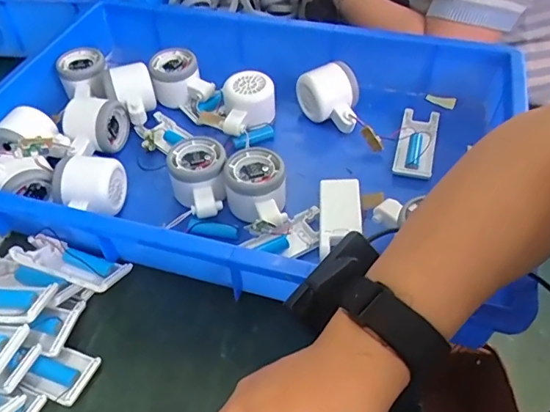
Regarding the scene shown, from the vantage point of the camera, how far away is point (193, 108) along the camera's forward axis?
1.864ft

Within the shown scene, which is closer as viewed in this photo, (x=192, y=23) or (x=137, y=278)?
(x=137, y=278)

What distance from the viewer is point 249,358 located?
1.237 ft

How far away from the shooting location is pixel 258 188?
436 mm

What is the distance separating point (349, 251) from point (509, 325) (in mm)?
117

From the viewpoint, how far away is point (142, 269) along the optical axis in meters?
0.44

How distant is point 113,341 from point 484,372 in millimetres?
384

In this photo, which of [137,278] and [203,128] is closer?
[137,278]

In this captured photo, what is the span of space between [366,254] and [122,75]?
378mm

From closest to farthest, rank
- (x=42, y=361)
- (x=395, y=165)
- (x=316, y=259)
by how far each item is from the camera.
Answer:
1. (x=42, y=361)
2. (x=316, y=259)
3. (x=395, y=165)

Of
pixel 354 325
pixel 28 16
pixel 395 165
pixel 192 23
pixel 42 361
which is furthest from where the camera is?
pixel 28 16

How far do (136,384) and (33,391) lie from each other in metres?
0.08

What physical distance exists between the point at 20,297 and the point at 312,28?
438 millimetres

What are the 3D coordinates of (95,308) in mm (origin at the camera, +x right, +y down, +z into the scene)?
(-157, 90, 414)

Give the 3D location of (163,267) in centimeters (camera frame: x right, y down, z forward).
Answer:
(-10.2, 5.6, 43.1)

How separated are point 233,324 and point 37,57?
447 mm

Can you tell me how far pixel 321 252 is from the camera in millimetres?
429

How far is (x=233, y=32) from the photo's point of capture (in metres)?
0.62

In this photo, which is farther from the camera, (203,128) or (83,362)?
(203,128)

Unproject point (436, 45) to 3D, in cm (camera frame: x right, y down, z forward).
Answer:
(18.6, -18.6, 55.4)

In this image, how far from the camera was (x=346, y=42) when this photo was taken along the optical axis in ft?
1.89

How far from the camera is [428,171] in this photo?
491mm

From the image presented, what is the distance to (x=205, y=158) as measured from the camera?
46.9 centimetres
